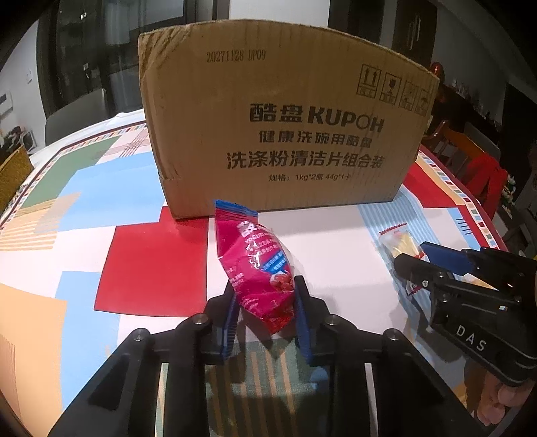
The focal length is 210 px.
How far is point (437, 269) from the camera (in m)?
0.100
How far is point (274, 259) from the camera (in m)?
0.099
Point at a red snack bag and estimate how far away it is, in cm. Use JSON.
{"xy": [252, 258], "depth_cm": 9.8}
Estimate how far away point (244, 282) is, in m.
0.097
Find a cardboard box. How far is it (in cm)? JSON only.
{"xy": [261, 114], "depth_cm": 11.4}
